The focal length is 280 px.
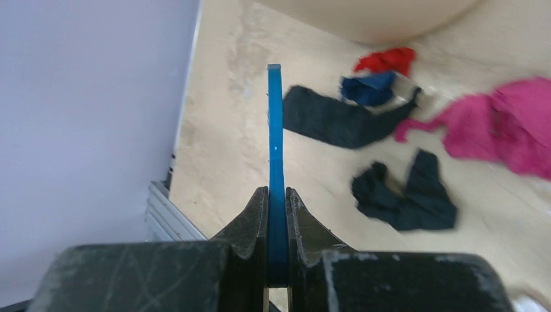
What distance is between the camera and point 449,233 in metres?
0.24

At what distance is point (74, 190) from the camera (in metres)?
0.50

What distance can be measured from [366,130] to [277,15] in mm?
198

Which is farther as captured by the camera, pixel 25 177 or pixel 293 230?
pixel 25 177

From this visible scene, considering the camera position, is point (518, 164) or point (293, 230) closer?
point (293, 230)

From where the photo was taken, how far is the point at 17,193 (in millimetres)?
439

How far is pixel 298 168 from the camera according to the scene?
1.127 feet

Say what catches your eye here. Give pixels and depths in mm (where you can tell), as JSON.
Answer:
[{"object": "black wad", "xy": [406, 195], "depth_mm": 251}, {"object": "magenta wad", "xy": [500, 123], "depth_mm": 202}, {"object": "long dark scrap", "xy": [338, 120], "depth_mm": 292}, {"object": "blue hand brush", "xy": [275, 130]}]

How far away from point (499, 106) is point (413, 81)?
7.3 centimetres

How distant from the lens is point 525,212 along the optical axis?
0.21 metres

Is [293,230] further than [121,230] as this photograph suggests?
No

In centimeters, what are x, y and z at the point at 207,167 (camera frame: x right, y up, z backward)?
(-12.2, -1.2, -47.0)

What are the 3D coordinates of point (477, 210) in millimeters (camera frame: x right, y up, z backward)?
(159, -41, -225)

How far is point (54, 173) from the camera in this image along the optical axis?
46.5 cm

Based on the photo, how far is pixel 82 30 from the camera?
41.7 cm

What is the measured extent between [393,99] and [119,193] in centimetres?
53.3

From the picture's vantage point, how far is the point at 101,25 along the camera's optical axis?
1.416 feet

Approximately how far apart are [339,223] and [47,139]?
1.517 feet
